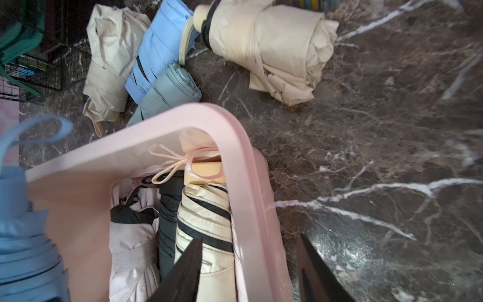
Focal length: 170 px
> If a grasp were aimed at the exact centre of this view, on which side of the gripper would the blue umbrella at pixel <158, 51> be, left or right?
left
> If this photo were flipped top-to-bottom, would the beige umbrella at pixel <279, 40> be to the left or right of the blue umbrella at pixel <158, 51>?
right
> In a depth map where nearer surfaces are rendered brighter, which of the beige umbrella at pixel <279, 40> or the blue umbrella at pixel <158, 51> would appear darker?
the blue umbrella
